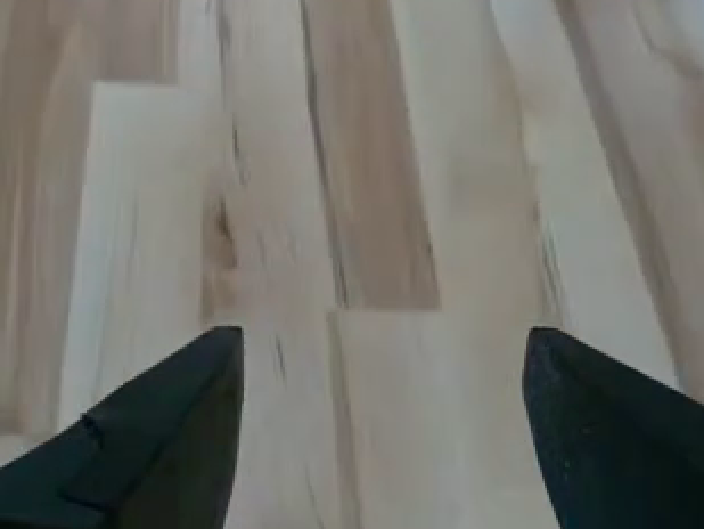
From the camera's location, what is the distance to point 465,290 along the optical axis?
11.08 inches

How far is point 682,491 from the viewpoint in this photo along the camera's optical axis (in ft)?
0.23

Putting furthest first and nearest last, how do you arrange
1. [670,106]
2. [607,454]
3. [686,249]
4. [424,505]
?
[670,106] > [686,249] > [424,505] > [607,454]

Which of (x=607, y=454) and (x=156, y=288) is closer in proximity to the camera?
(x=607, y=454)

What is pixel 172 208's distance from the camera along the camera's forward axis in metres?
0.27

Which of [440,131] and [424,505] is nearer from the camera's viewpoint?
[424,505]

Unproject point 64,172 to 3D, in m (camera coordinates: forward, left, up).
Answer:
(0.272, 0.108, 0.035)

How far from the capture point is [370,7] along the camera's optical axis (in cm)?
34.6

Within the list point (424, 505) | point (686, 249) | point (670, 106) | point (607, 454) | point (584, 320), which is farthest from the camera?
point (670, 106)

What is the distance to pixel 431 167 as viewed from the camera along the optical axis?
307 millimetres

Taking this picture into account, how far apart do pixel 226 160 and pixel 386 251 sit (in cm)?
7.2

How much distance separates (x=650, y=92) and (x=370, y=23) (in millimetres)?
139

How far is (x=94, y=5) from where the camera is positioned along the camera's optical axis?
1.032 ft

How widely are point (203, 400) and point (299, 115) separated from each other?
0.780 feet

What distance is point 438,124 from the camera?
319mm

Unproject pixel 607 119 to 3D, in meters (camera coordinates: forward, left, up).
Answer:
(0.341, -0.117, 0.067)

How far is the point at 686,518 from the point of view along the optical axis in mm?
70

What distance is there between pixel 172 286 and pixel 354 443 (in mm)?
83

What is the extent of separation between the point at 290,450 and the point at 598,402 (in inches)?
6.61

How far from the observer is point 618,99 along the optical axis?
1.144 feet

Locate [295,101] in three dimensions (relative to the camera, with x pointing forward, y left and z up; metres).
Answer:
(0.310, 0.024, 0.069)

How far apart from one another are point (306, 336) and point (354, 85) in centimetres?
12.1
